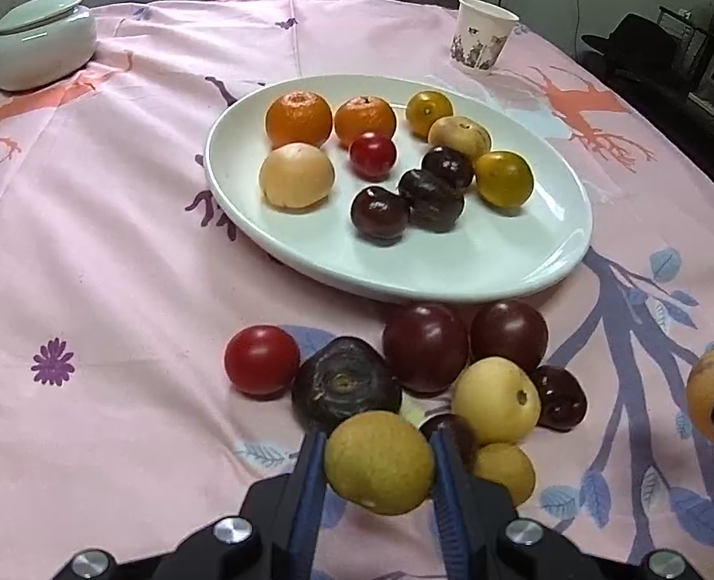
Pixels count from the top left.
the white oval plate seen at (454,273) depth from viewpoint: 26.8 centimetres
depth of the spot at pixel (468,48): 49.5 centimetres
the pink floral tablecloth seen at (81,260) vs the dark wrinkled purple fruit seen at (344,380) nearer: the dark wrinkled purple fruit
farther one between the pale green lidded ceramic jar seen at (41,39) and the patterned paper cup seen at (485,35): the patterned paper cup
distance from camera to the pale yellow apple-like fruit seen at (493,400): 18.5 centimetres
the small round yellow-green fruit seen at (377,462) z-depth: 10.6 centimetres
